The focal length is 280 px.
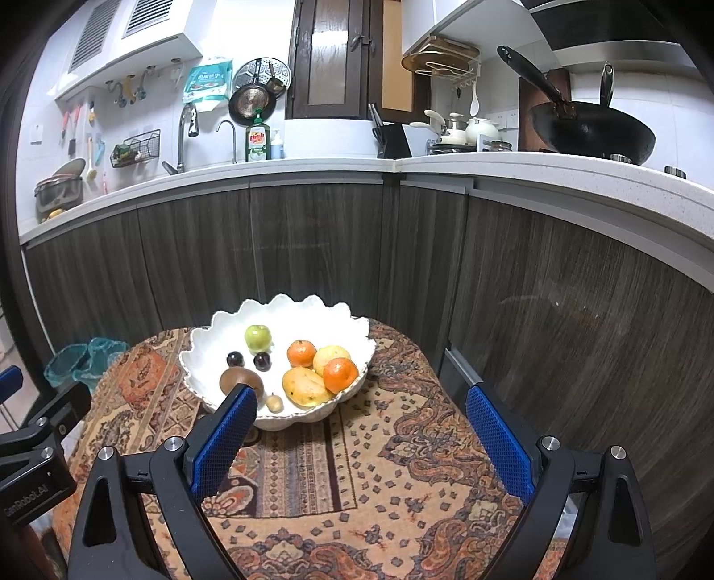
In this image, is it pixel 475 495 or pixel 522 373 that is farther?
pixel 522 373

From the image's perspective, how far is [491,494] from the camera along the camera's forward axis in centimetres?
22.1

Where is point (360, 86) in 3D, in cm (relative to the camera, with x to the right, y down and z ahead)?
(-0.2, -112.7, 107.4)

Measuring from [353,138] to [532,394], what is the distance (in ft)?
4.191

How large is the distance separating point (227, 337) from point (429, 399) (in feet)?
1.109

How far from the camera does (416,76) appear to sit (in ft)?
3.673

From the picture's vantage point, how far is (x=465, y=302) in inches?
19.87

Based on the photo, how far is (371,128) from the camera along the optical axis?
3.761 ft

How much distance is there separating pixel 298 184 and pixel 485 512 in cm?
82.5

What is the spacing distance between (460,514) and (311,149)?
136.7cm

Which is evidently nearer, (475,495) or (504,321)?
(475,495)

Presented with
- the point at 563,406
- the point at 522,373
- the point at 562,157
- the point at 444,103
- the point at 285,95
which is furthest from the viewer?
the point at 444,103

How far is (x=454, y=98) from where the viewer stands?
3.428 feet

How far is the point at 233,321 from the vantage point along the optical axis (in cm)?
44.5

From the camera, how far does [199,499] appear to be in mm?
52

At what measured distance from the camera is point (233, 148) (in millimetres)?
1015

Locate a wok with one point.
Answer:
(589, 129)

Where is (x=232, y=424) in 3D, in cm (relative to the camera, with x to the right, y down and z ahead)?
(-4.5, 4.1, 8.3)
